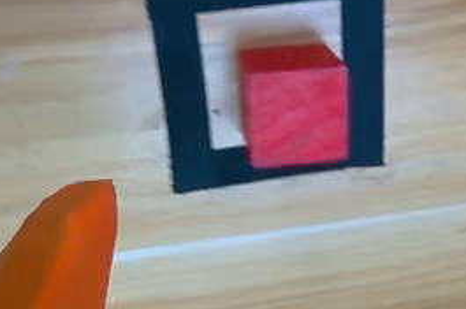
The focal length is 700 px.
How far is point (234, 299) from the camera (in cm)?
35.4
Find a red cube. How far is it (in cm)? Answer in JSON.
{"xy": [294, 85], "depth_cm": 27.0}
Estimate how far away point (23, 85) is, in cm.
29.4
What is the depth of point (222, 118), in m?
0.31
